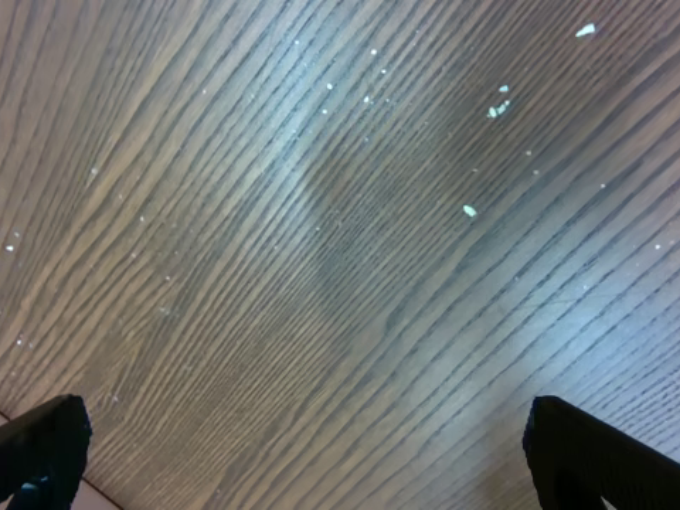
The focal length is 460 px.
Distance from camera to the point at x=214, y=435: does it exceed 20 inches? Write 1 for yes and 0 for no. 0
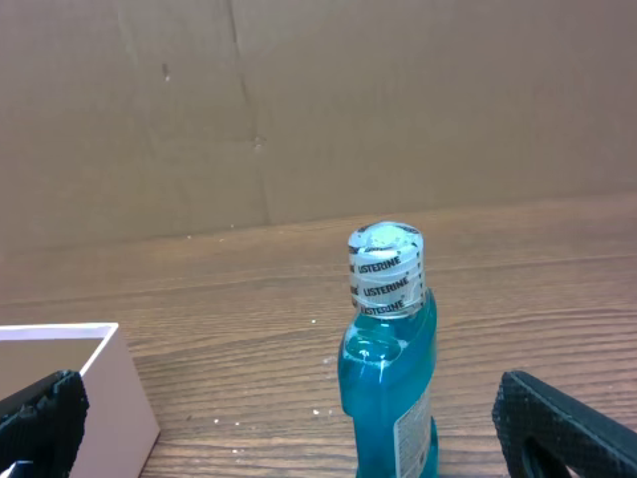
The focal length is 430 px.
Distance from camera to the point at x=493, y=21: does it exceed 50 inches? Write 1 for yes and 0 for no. 0
